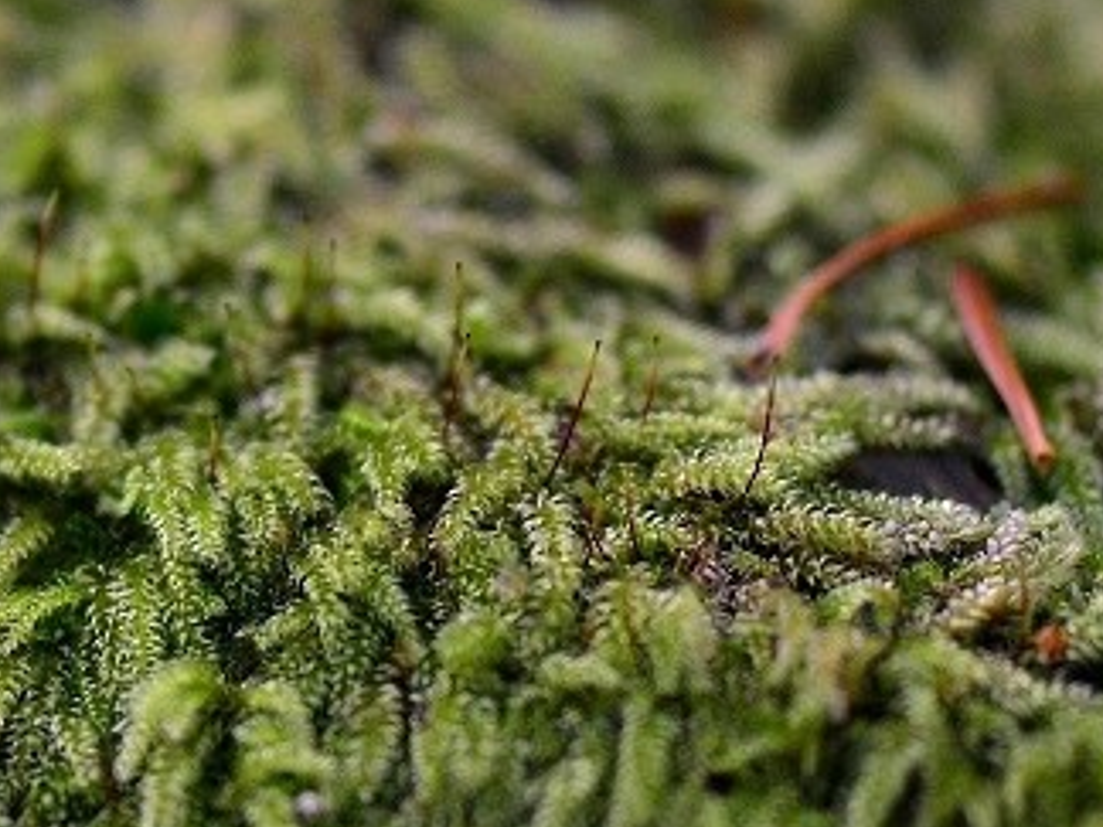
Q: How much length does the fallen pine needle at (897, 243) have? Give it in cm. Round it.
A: 2 cm
